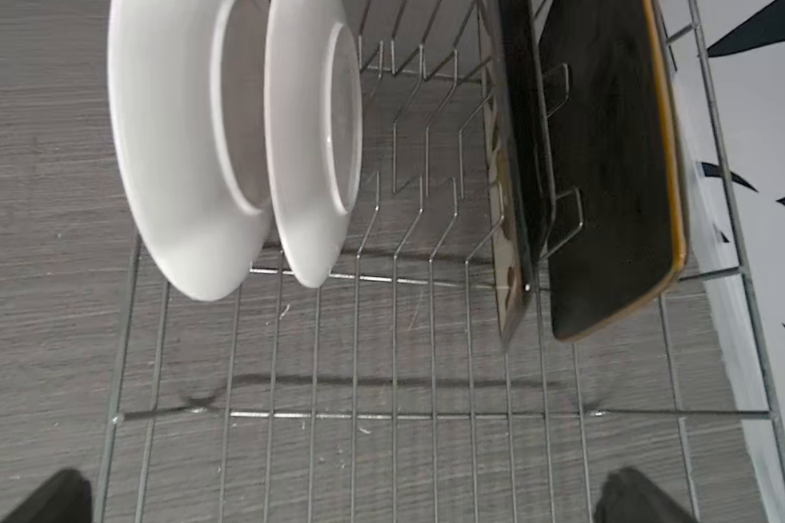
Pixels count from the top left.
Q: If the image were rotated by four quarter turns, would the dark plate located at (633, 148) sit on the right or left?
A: Right
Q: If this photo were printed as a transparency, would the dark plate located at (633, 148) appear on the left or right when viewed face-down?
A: Left
